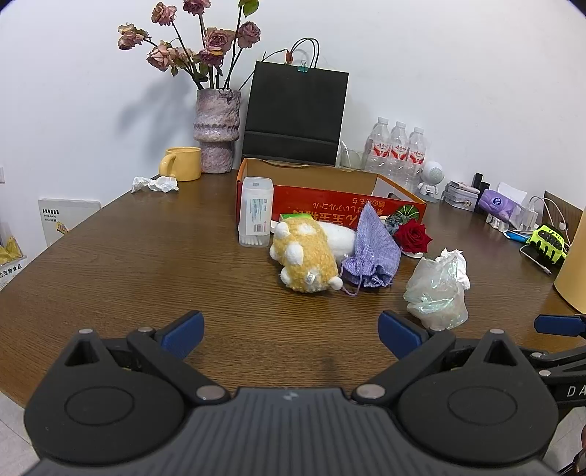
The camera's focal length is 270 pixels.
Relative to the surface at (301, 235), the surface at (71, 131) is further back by 42.7 cm.
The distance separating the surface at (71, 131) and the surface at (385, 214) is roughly 110.8 cm.
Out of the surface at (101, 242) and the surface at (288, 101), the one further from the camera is the surface at (288, 101).
